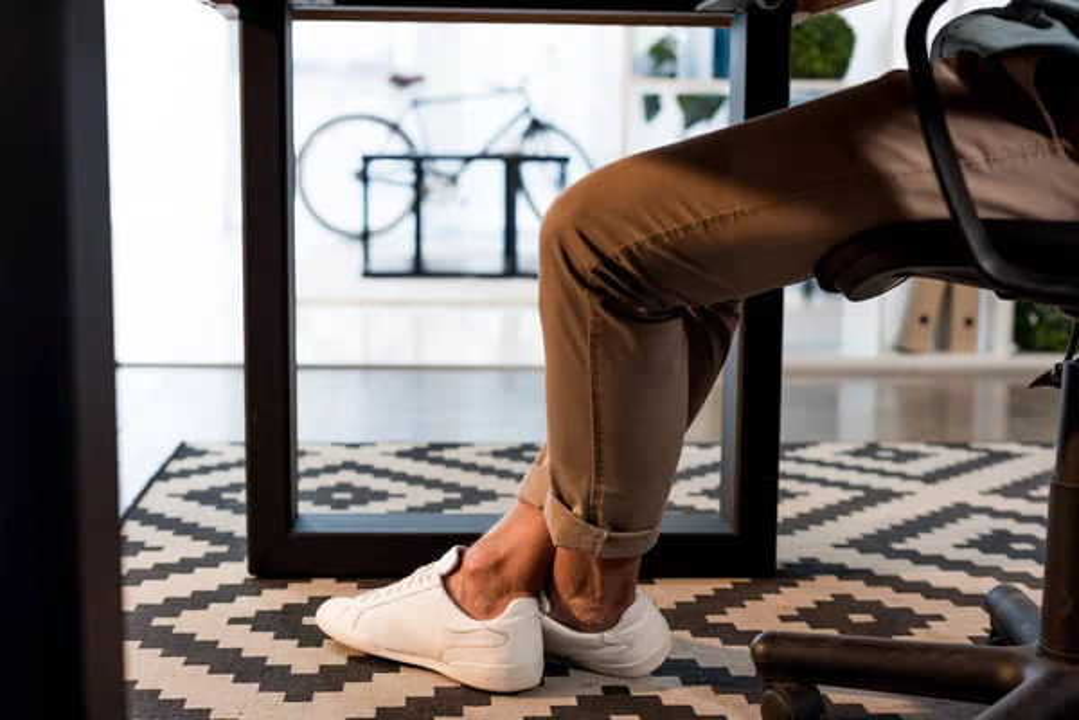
the white sneaker at (441, 630) length: 0.29 m
the white sneaker at (441, 630) → the rolled pant cuff at (594, 535) length: 0.29 m
distance camera to the rolled pant cuff at (594, 535): 2.49 m
